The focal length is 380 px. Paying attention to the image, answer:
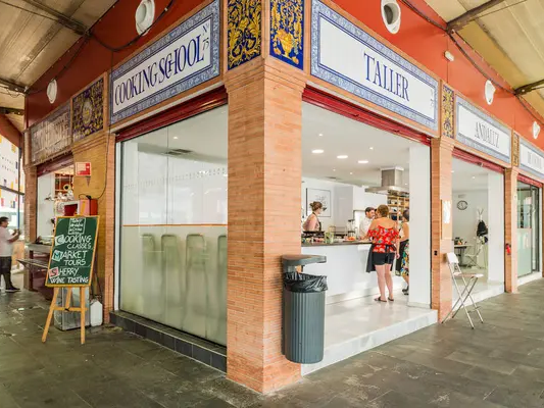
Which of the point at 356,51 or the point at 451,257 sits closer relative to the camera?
the point at 356,51

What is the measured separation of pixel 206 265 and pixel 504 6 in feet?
18.2

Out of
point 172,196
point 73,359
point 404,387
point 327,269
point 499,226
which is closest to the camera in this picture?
point 404,387

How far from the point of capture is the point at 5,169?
34.3 ft

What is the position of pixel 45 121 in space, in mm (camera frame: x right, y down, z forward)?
(-4523, -1640, 7691)

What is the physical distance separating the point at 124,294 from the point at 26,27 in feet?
14.9

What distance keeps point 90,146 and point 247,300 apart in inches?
159

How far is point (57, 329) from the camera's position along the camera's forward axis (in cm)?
506

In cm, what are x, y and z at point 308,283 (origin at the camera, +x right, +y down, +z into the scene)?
(30, 64, 312)

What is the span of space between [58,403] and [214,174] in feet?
7.92

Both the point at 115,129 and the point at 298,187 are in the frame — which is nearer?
the point at 298,187

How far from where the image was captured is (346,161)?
342 inches

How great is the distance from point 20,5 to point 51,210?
4458 millimetres

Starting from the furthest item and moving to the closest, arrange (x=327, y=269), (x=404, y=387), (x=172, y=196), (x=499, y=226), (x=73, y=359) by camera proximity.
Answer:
(x=499, y=226), (x=327, y=269), (x=172, y=196), (x=73, y=359), (x=404, y=387)

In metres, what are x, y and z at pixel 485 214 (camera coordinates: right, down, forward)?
(8.67, 0.44, 15.54)

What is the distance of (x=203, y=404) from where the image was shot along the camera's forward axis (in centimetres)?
294

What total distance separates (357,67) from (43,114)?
680cm

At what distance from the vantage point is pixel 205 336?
4.12 m

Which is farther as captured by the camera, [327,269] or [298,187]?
[327,269]

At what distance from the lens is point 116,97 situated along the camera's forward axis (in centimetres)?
526

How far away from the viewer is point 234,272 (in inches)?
137

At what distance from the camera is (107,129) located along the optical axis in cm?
545

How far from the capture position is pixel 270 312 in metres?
3.23
